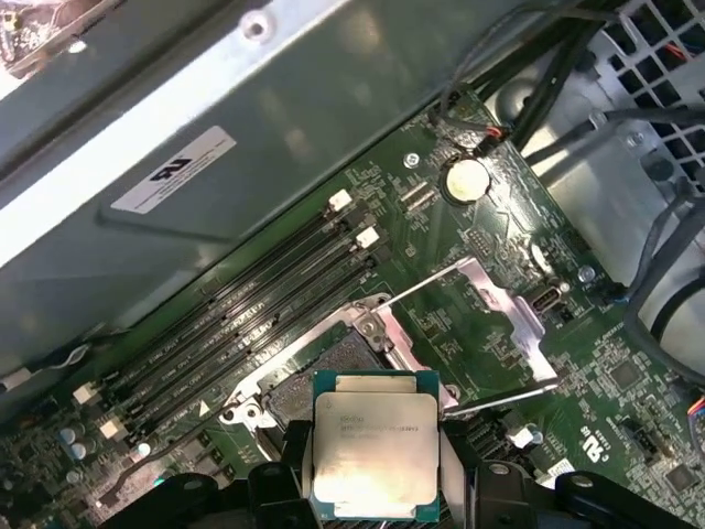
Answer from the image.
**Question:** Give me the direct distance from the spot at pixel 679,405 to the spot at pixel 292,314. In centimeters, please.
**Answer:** About 19 centimeters

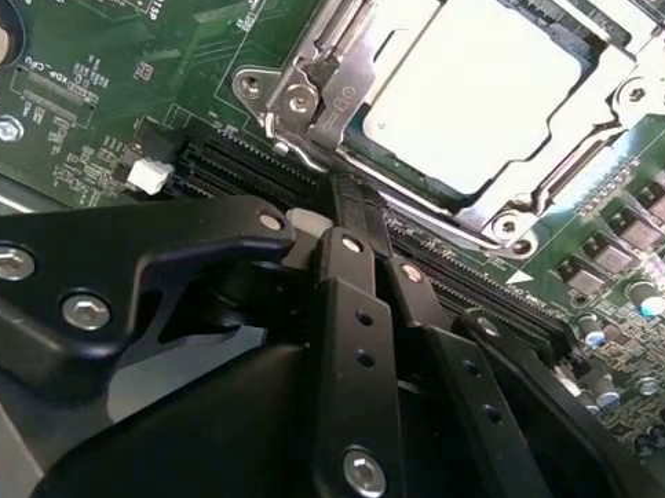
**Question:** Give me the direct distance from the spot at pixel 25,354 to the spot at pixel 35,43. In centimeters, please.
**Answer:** About 10 centimeters

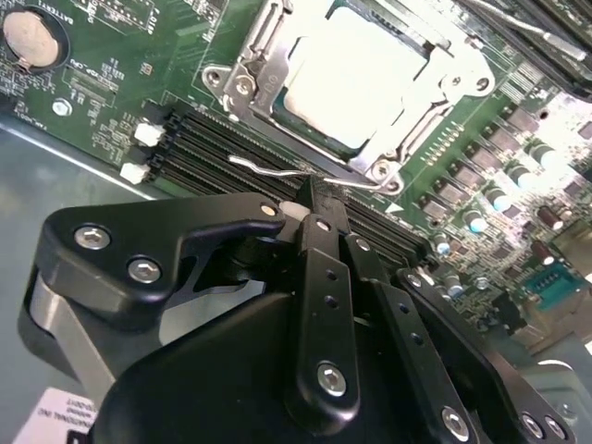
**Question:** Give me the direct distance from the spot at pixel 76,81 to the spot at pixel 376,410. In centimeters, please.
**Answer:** About 17 centimeters

